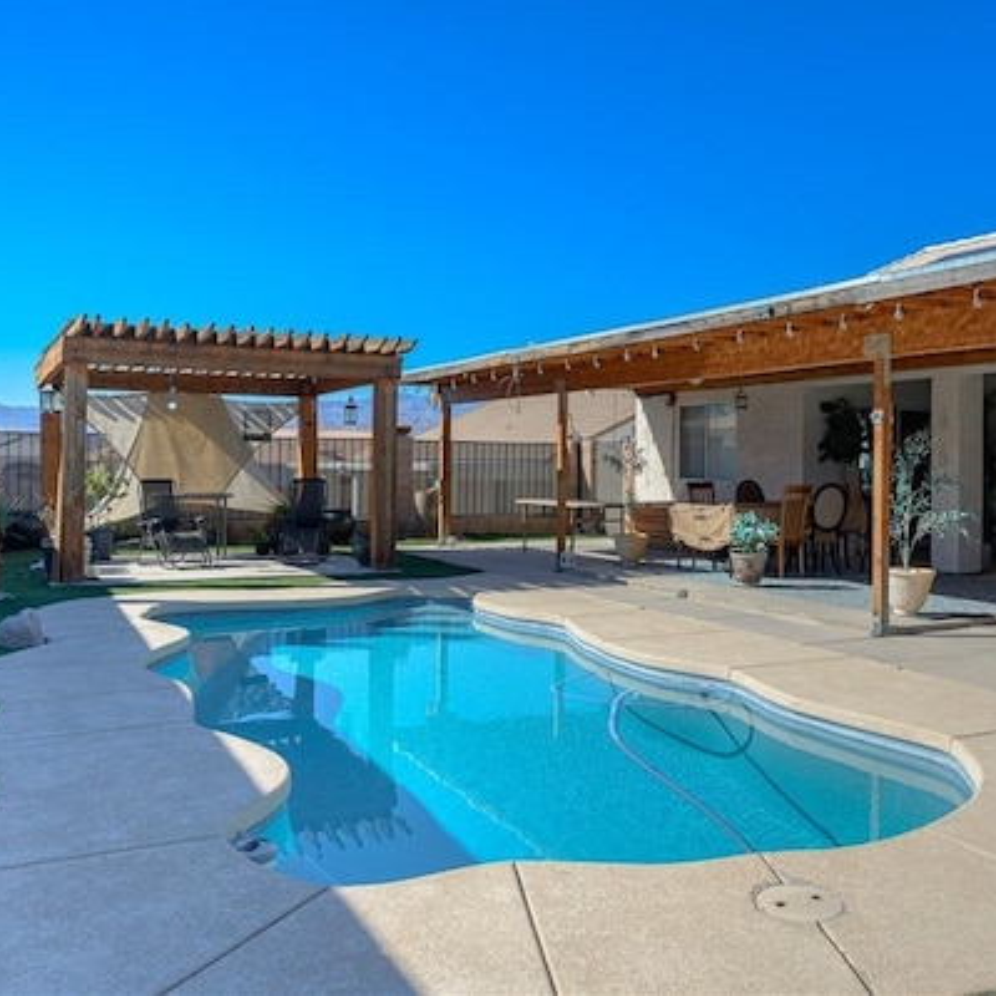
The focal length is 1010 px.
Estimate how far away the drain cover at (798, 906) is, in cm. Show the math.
Endpoints: (753, 897), (843, 910)
True size ≈ 29.8 cm
Size in the image = √((843 − 753)² + (910 − 897)²) = 91 px
Distance = focal length × true size / size in the image = 1010 × 29.8 / 91 = 330.7 cm
